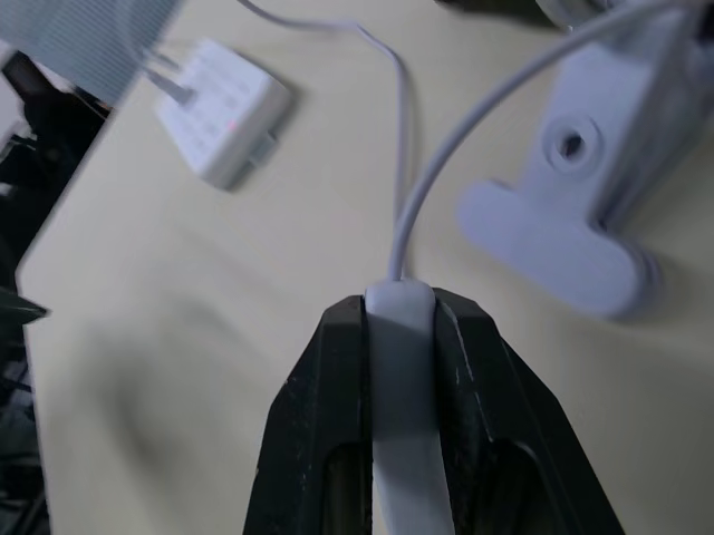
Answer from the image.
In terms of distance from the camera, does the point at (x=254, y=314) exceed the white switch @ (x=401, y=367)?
Yes.
